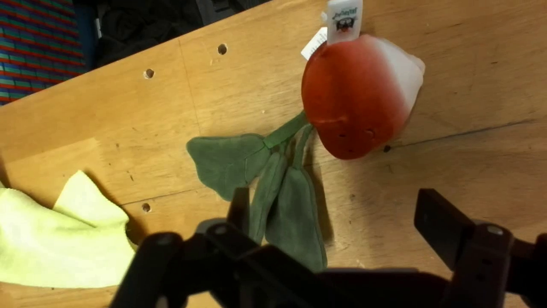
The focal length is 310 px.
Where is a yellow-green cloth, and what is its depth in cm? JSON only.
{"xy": [64, 244], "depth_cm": 30.8}
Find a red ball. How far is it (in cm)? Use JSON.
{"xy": [359, 98], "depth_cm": 17.9}
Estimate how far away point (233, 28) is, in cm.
27.6
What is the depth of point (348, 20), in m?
0.17
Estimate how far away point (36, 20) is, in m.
1.07
